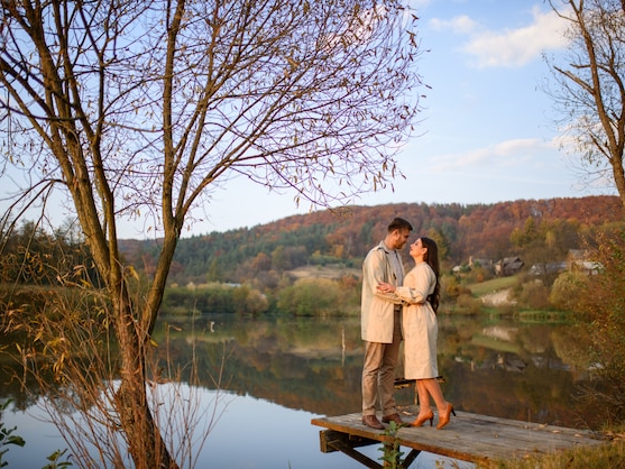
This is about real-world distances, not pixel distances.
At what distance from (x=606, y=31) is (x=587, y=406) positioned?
6.85 metres

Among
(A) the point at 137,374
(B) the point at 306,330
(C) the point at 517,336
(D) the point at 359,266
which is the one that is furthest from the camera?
(D) the point at 359,266

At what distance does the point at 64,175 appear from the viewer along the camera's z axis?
5.80 metres

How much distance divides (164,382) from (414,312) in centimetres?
260

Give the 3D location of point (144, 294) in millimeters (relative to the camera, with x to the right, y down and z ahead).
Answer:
(-1132, 404, 4672)

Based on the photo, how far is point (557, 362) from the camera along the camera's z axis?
22045 millimetres

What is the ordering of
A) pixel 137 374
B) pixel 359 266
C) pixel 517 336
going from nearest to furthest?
pixel 137 374
pixel 517 336
pixel 359 266

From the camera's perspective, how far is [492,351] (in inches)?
989

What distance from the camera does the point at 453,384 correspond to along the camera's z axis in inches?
696

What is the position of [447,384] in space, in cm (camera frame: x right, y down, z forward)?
(341, 379, 1769)

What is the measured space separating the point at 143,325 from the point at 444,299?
131 ft

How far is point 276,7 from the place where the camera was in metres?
5.70

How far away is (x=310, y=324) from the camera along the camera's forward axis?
144ft

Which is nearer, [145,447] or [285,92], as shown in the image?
[145,447]

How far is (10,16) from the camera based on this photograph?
497cm

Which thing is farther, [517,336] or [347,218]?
[517,336]

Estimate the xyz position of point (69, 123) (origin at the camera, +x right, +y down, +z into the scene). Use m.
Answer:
(-1.89, -0.86, 5.38)

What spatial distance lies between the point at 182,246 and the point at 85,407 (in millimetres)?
53850

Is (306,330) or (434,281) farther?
(306,330)

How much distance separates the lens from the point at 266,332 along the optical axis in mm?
36158

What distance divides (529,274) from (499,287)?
107 inches

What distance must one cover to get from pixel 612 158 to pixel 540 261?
30.5m

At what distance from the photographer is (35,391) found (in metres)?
15.7
